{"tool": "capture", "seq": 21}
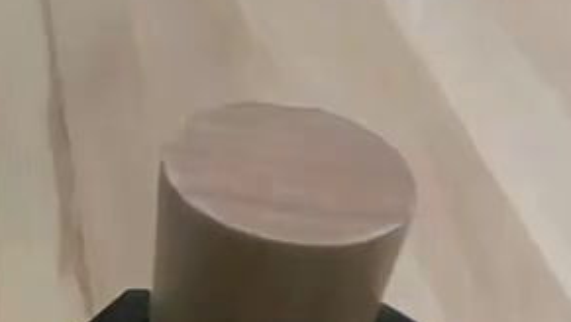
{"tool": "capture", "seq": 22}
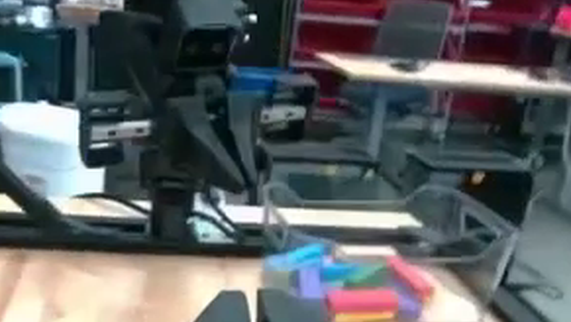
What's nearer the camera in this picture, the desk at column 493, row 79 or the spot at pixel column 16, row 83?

spot at pixel column 16, row 83

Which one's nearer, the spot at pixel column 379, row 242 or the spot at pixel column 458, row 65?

spot at pixel column 379, row 242

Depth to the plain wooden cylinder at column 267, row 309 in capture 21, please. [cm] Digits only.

7.1

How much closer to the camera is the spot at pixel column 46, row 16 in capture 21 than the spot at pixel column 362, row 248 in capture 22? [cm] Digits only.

37.3

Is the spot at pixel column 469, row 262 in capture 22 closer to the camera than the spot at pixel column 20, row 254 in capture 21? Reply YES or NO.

NO

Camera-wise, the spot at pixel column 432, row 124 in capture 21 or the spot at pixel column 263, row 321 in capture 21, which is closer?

spot at pixel column 263, row 321 in capture 21

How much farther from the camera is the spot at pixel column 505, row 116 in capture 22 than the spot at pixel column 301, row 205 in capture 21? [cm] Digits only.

403.0

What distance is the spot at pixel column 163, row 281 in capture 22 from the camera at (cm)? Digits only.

72.3

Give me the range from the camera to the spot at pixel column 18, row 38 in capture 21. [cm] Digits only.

38.6

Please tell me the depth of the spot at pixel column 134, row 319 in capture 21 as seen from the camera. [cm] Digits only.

8.7

